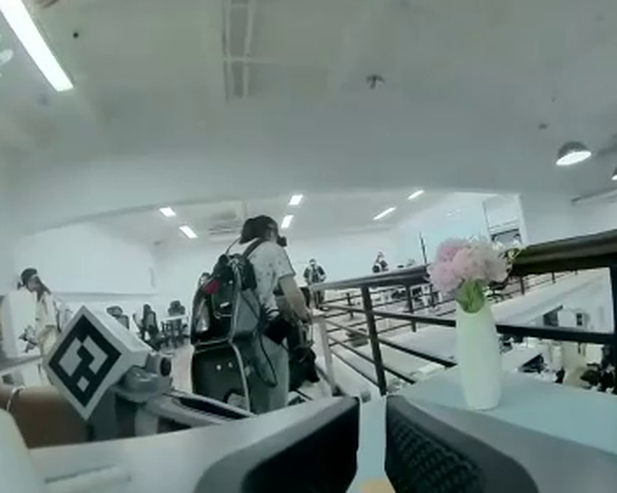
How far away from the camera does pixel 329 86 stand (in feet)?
10.84

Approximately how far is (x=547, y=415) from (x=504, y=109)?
462.5cm

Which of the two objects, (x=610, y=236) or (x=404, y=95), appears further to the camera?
(x=404, y=95)

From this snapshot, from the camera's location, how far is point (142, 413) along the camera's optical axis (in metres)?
0.18

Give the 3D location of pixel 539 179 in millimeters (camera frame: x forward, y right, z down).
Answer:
(3522, 3998, -1326)

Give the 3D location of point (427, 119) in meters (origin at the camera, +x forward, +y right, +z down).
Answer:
(3.389, 1.631, -1.882)

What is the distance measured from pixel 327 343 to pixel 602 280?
18.575ft

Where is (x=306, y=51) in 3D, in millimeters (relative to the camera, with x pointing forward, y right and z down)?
(2786, -116, -2268)

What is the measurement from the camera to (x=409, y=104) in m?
3.39

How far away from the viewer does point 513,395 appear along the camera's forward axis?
1.106ft

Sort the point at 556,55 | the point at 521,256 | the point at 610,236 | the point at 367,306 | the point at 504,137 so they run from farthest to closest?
the point at 504,137 → the point at 556,55 → the point at 367,306 → the point at 521,256 → the point at 610,236

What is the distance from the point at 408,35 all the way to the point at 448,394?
11.534 feet

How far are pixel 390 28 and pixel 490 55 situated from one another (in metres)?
1.34

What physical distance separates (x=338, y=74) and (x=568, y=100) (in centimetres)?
360.2

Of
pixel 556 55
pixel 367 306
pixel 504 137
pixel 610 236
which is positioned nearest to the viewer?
pixel 610 236

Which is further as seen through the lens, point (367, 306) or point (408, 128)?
point (408, 128)

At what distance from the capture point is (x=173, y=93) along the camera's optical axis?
308.9 cm

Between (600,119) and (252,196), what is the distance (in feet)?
19.36

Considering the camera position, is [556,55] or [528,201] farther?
[528,201]

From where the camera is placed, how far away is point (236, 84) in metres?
3.07

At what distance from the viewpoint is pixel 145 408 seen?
18.8 centimetres

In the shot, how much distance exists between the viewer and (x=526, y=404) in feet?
0.98

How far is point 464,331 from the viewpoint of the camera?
1.222 feet
